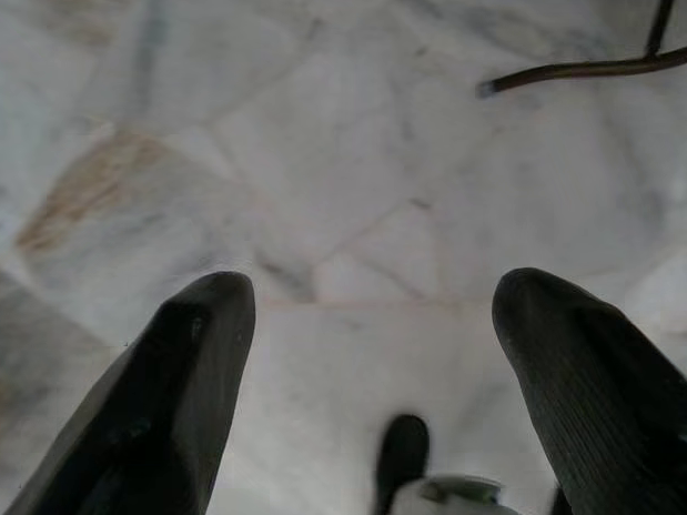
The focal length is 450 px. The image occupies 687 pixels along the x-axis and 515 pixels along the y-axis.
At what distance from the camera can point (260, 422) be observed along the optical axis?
26.72 inches

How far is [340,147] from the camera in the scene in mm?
817

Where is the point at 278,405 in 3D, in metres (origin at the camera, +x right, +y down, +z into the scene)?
(-0.098, 0.224, 0.682)

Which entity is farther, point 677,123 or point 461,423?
point 677,123

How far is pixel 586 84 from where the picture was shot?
0.830 meters

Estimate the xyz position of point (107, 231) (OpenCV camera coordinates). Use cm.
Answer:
(-42.6, -4.7, 81.7)

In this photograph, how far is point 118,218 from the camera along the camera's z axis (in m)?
0.819

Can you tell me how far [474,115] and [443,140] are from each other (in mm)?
75

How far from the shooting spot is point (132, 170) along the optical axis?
2.729 ft

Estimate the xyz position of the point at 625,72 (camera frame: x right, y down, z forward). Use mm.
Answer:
(438, -287, 698)

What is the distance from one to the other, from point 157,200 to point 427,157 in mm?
493

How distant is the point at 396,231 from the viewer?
762mm

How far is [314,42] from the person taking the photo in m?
0.855

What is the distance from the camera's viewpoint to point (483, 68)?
836 mm

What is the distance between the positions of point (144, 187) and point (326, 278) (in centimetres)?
38.3

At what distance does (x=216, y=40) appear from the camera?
865mm

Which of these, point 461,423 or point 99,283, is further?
point 99,283

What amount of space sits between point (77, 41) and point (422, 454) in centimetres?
97.3

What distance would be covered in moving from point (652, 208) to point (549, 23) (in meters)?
0.390

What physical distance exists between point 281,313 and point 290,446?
19.8 cm
